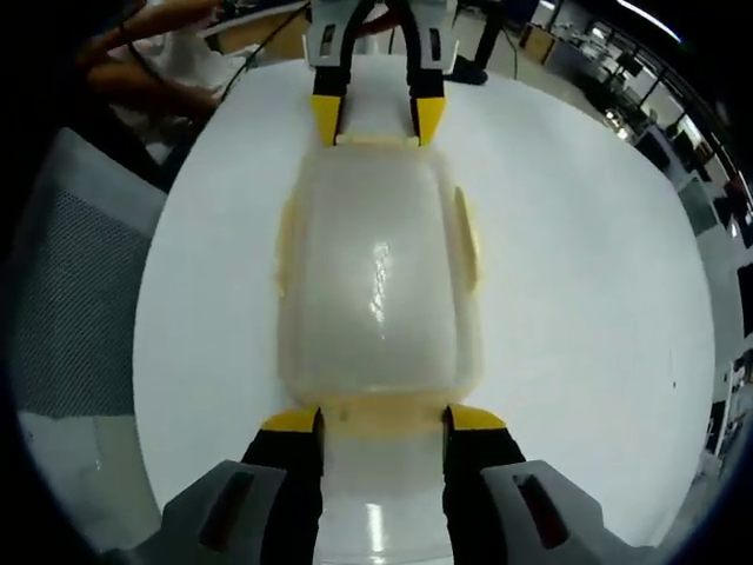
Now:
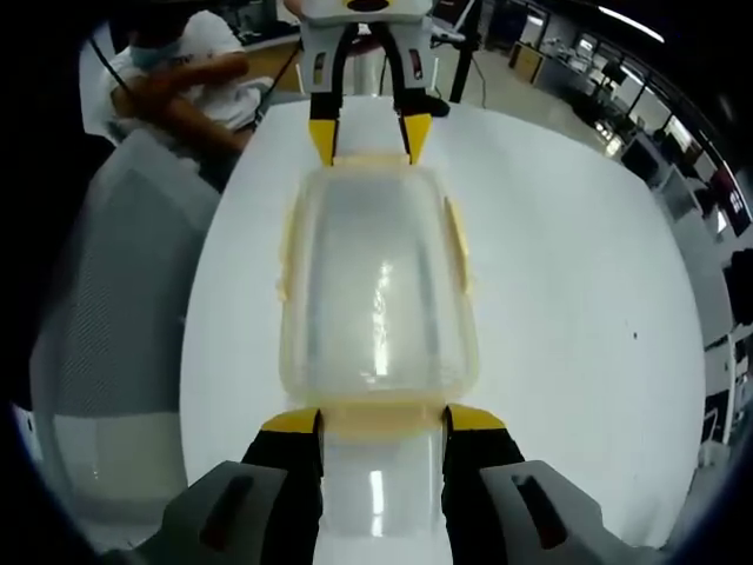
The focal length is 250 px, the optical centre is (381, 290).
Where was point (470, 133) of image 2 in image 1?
[515, 110]
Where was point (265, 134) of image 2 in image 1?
[233, 105]
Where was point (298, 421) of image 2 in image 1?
on the gripper
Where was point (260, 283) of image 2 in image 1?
[211, 357]
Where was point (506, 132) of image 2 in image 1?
[553, 115]
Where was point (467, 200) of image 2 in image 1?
[531, 212]
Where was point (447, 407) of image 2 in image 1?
on the gripper
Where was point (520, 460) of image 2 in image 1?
on the gripper
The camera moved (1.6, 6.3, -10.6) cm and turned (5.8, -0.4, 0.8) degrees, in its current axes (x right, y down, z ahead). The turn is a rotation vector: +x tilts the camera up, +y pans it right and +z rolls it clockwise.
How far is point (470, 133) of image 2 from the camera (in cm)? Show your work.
Match in image 1: (515, 110)
Lens distortion: too large to triangulate
Estimated depth: about 34.6 cm
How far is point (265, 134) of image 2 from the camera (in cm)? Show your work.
Match in image 1: (233, 105)
Lens distortion: too large to triangulate
Estimated depth: about 32.5 cm
